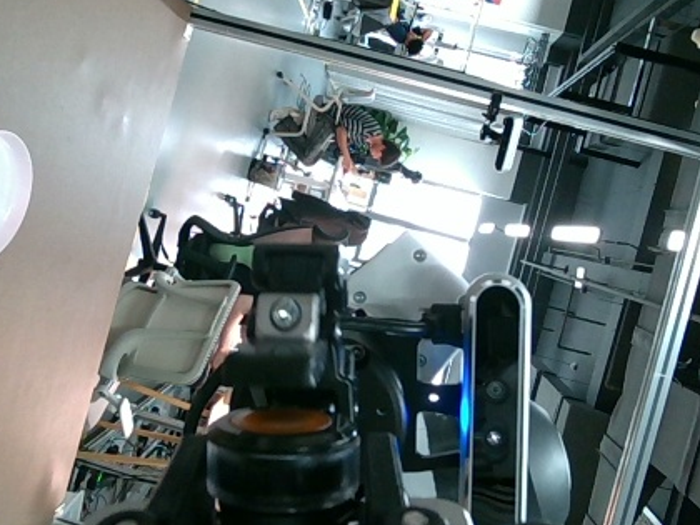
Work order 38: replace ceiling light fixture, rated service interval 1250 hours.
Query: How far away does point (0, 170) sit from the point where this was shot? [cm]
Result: Roughly 83.8 cm.
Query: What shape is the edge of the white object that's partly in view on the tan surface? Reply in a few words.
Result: Curved, like part of a circle
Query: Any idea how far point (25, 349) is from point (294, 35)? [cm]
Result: Approximately 80.7 cm.
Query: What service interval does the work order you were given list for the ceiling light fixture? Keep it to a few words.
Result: 1250 hours
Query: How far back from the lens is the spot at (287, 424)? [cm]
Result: It's roughly 16.7 cm from the lens.
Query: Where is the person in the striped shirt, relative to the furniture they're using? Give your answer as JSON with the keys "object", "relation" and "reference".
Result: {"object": "person in striped shirt", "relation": "on", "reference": "chair"}
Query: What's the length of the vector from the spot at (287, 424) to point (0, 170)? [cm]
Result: It's about 82.5 cm.
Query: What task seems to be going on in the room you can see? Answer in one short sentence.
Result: Someone in a striped shirt is sitting at a desk, apparently working, and no handling task is clearly under way.
